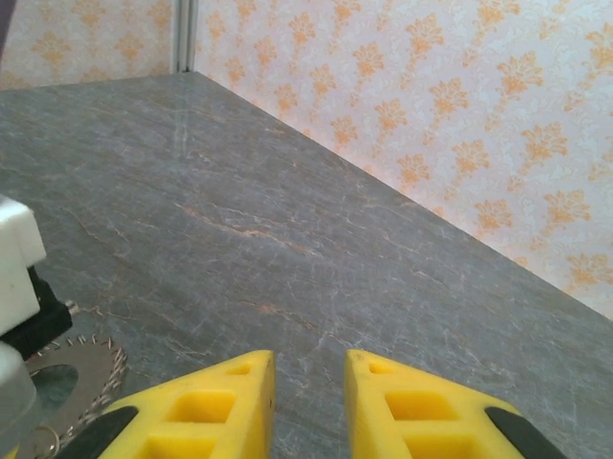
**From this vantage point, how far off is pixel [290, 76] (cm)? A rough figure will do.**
69

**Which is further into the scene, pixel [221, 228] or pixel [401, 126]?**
pixel [401, 126]

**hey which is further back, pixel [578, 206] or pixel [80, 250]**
pixel [578, 206]

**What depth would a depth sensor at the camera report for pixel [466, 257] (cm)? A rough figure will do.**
52

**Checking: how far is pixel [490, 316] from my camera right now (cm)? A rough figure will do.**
44

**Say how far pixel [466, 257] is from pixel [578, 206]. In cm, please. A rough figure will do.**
16

